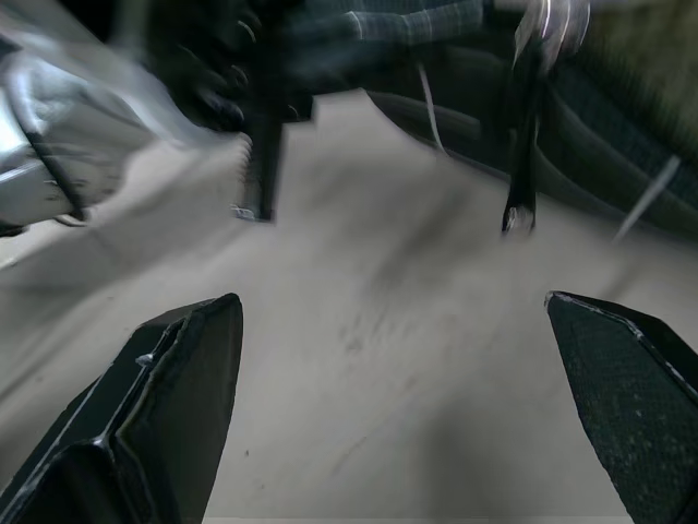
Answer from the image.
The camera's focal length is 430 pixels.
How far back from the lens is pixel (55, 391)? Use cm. about 22.2 cm
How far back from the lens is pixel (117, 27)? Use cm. about 10.9 cm
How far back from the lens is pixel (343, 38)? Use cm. about 10.7 cm
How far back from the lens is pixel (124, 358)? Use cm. about 6.5 cm
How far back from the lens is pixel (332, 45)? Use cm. about 10.9 cm
